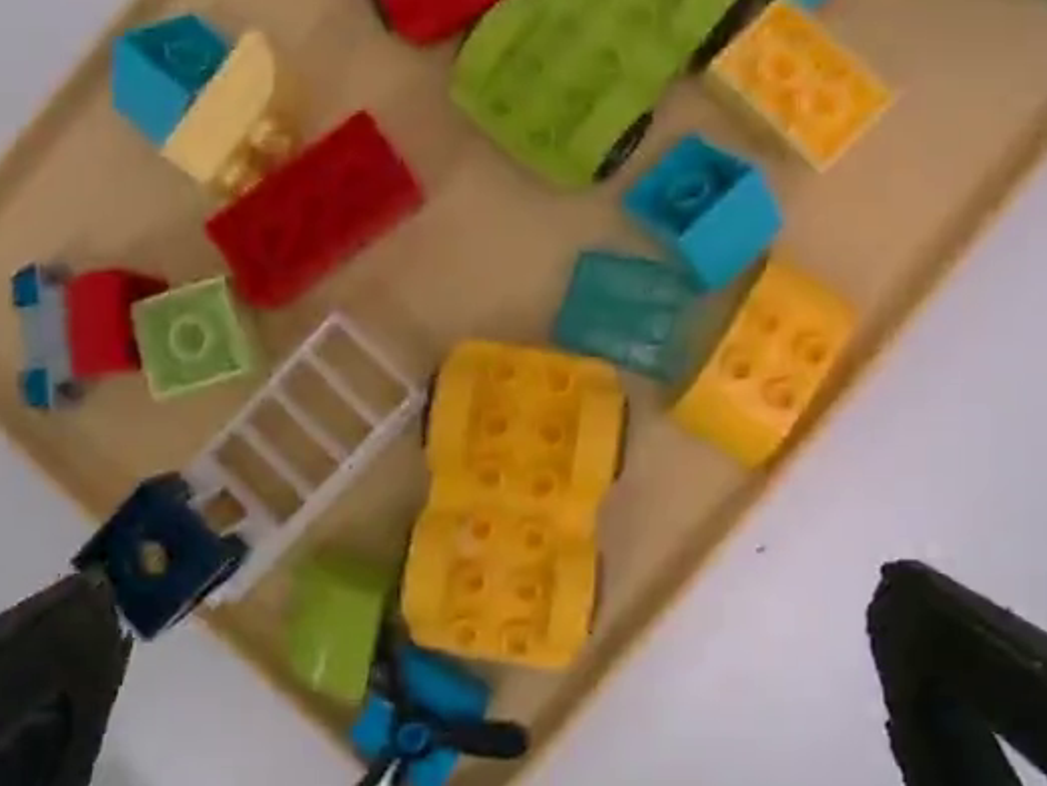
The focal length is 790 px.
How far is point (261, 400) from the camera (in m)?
0.257
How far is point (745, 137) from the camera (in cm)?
26.3
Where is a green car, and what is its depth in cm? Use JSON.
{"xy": [606, 27], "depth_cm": 24.6}
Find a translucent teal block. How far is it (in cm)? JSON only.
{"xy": [622, 311], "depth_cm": 25.0}
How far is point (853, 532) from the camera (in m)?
0.256
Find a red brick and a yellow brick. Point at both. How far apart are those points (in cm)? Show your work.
Red brick: at (311, 211), depth ≈ 25.3 cm
Yellow brick: at (771, 361), depth ≈ 23.9 cm
Gap across the image ≈ 15.1 cm
Depth gap = 25.3 - 23.9 = 1.4 cm
Total distance = √(gap across the image² + depth gap²) = √(15.1² + 1.4²) = 15.2 cm
